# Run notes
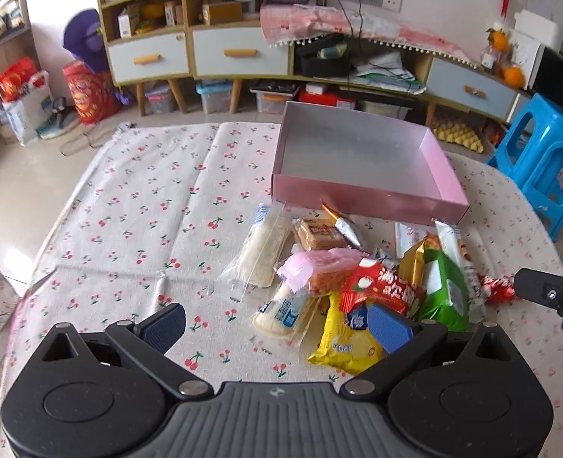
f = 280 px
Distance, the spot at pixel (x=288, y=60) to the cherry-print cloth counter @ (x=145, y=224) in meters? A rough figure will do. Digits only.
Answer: 0.89
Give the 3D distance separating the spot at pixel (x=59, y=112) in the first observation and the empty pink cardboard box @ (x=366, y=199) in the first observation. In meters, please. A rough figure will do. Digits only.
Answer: 1.65
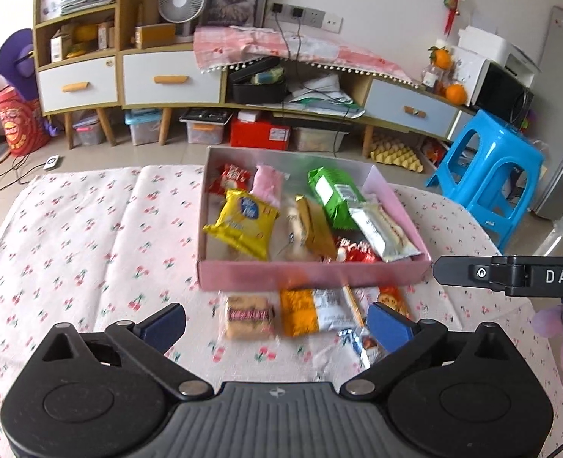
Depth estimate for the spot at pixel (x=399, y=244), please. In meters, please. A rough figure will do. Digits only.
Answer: 0.29
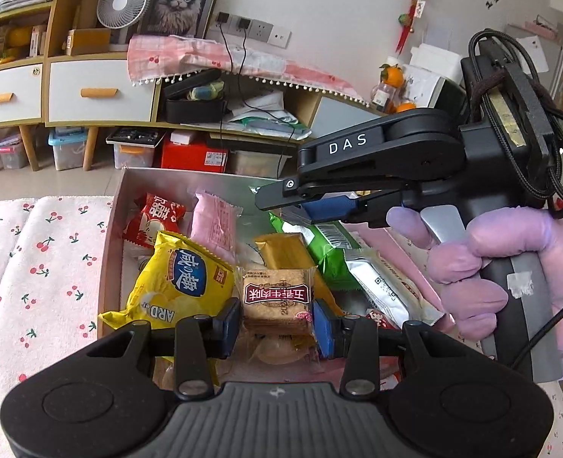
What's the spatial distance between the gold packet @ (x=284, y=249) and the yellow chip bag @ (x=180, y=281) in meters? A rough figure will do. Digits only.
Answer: 0.09
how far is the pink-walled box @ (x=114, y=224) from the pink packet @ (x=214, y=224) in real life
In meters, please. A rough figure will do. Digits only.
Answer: 0.07
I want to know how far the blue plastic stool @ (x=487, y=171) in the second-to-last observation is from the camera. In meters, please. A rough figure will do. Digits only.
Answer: 0.78
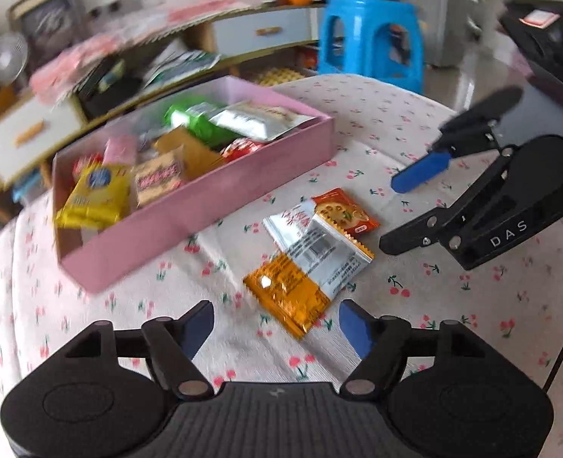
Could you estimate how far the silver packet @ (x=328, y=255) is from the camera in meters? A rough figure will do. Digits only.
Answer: 0.18
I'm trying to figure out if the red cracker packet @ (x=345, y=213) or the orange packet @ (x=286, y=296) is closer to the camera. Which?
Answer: orange packet
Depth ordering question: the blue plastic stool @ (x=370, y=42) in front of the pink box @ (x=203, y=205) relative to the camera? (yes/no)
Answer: no
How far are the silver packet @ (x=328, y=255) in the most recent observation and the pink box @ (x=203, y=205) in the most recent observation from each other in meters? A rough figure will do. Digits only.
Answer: 0.10
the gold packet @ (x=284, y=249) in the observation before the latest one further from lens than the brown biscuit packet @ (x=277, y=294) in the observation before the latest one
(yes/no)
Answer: yes
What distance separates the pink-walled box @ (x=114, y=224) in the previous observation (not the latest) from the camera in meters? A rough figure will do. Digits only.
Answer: 0.16
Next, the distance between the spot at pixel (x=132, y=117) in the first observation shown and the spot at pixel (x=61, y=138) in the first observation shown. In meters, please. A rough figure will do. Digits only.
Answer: 0.44
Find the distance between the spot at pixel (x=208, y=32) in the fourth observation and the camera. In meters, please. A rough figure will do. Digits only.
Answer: 0.83
